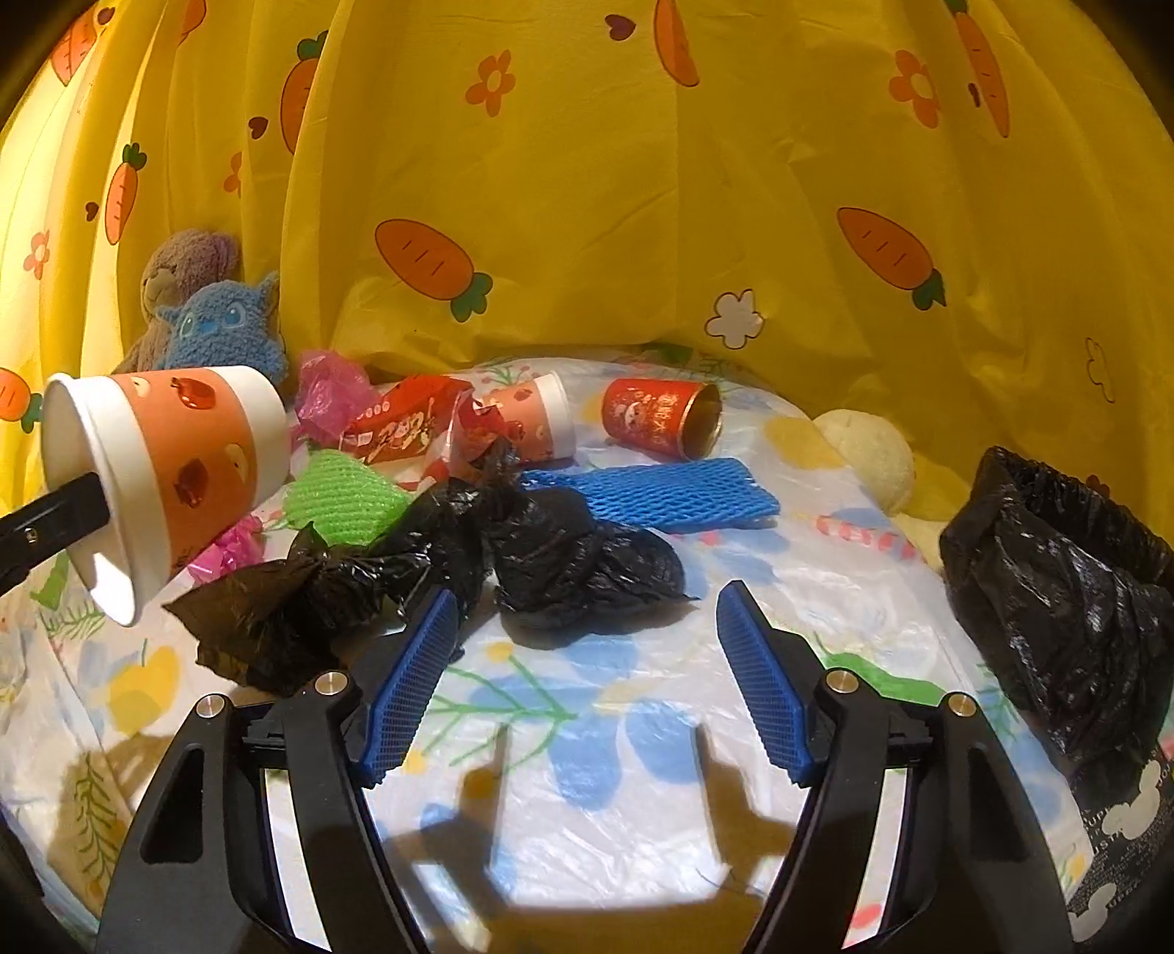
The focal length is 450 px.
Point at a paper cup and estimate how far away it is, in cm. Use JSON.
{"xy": [674, 419], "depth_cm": 32.5}
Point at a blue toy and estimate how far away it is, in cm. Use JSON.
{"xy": [221, 326], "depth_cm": 37.8}
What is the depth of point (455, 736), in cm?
15.8
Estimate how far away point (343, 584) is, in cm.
18.3
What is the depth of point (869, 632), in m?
0.198
